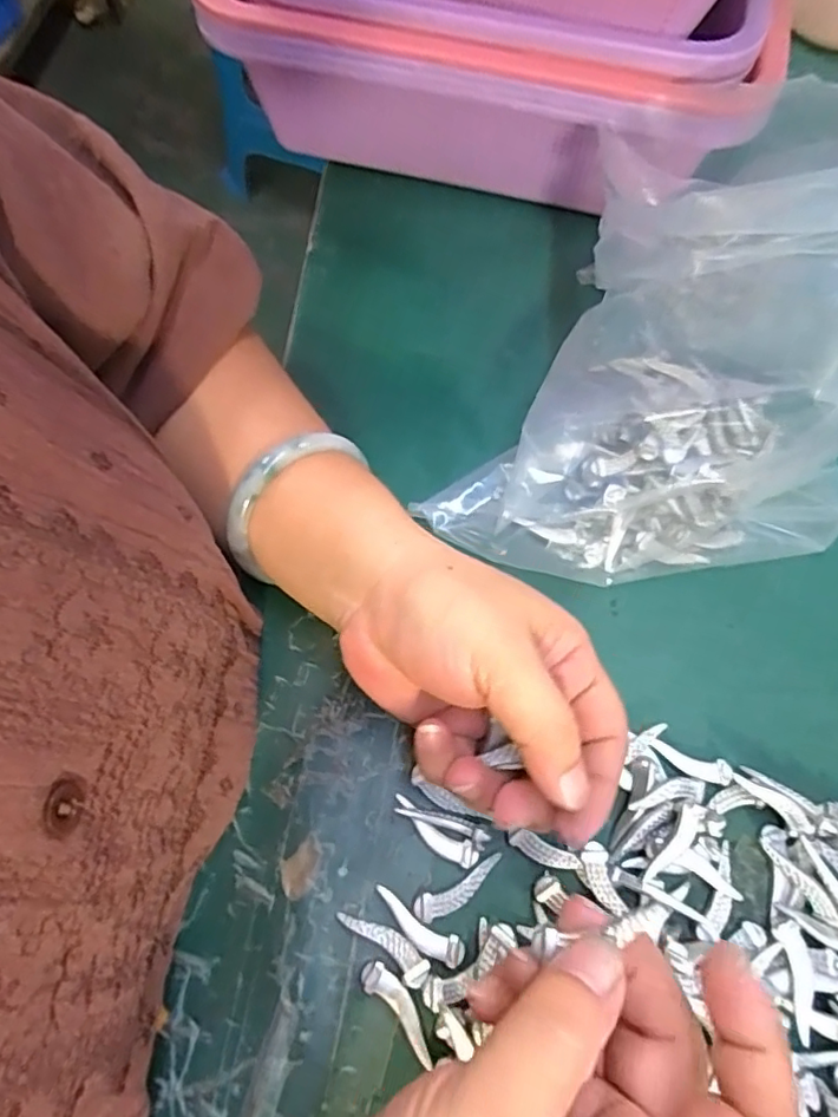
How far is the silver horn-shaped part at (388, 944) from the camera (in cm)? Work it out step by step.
Edge pixels: (339, 912), (420, 987)
Physical size ~ 4.1 cm
Size in the image = sqrt((420 - 339)**2 + (987 - 912)**2) = 110 px
Focal length ~ 660 px
Distance from the camera = focal length * physical size / size in the image = 660 * 4.1 / 110 = 24.6 cm
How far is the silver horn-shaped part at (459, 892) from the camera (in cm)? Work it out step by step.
Edge pixels: (412, 906), (500, 858)
Physical size ~ 3.9 cm
Size in the image = sqrt((500 - 412)**2 + (906 - 858)**2) = 100 px
Distance from the camera = focal length * physical size / size in the image = 660 * 3.9 / 100 = 25.7 cm
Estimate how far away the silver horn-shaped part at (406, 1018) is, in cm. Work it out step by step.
Edge pixels: (361, 971), (432, 1064)
Physical size ~ 4.2 cm
Size in the image = sqrt((432 - 361)**2 + (1064 - 971)**2) = 117 px
Distance from the camera = focal length * physical size / size in the image = 660 * 4.2 / 117 = 23.7 cm
